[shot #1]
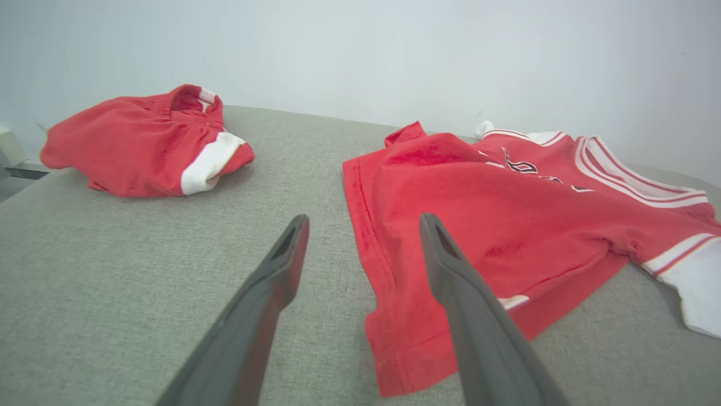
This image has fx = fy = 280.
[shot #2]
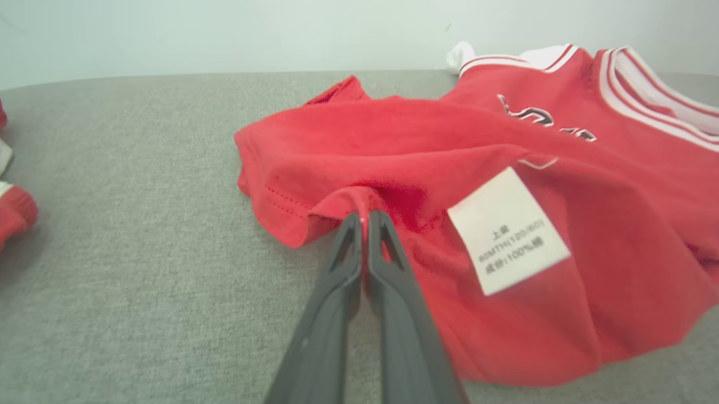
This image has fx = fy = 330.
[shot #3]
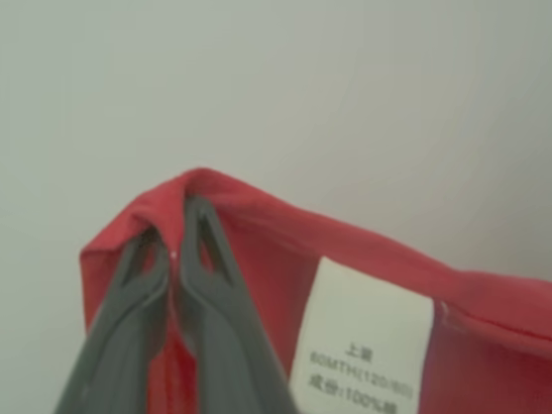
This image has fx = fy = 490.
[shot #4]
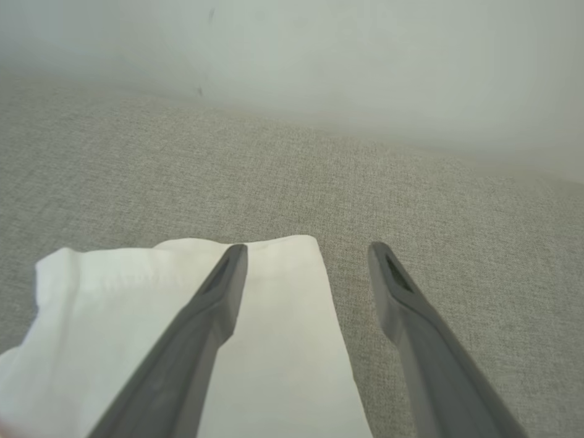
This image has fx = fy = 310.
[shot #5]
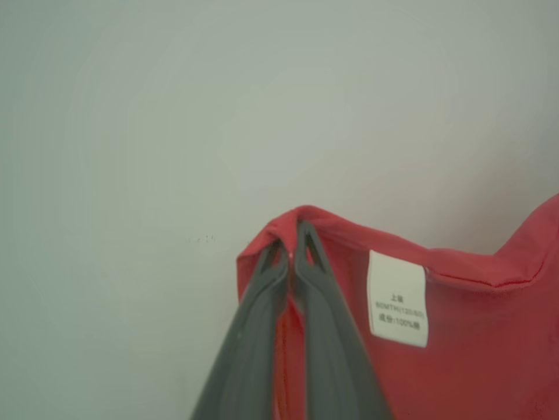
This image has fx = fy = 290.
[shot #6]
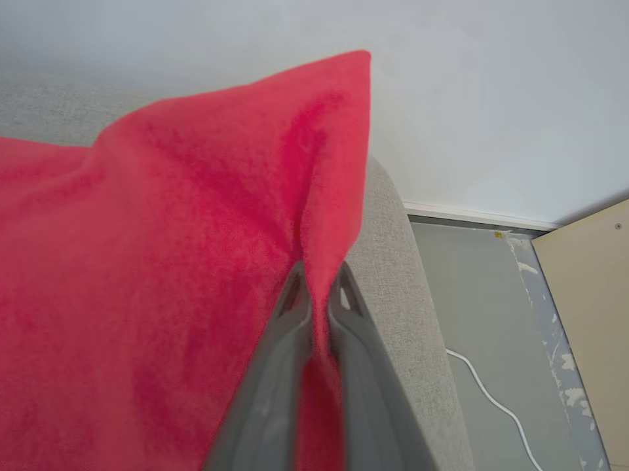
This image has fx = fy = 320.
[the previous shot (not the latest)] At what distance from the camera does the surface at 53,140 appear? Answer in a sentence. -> The depth is 219 mm.
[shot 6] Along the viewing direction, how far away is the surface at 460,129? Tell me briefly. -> Maybe 430 mm.
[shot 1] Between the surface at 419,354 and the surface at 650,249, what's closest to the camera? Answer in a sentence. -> The surface at 419,354 is closer.
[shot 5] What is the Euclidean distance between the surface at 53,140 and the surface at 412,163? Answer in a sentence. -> It comes to 316 mm.
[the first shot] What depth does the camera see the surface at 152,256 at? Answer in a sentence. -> It's about 187 mm away.
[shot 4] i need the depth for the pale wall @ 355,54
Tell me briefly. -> Around 293 mm.
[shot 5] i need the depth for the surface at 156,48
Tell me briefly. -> 280 mm, roughly.
